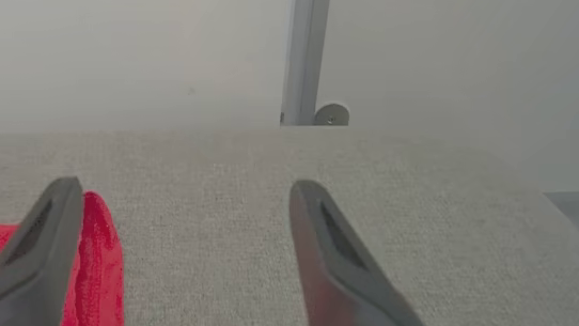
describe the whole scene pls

A flat grey surface with a woven-looking texture fills most of the view, and two gripper fingers reach in from the bottom. A bright red, soft-looking item is partly visible behind the left finger. At the back there's a pale, plain background with a grey upright bar and a small round fitting at its base.

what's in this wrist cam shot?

Two dark gripper fingers are over a grey textured surface, with part of a bright red item showing at the lower left.

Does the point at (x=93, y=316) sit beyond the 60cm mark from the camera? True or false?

False

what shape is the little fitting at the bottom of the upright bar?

round, like a disc

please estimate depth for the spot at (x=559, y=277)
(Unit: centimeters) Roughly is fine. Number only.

31

